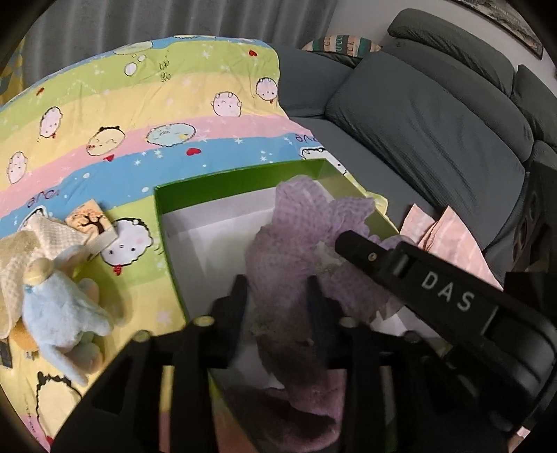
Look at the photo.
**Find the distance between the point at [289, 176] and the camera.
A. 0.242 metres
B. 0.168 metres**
A

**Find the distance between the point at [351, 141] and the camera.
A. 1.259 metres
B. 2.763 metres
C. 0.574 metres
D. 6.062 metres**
C

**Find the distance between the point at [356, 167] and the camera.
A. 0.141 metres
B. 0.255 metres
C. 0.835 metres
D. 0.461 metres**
D

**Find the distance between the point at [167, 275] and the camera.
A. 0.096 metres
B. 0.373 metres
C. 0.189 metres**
C

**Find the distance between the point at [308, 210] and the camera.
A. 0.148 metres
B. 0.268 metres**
A

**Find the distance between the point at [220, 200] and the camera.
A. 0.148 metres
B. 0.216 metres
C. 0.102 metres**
B

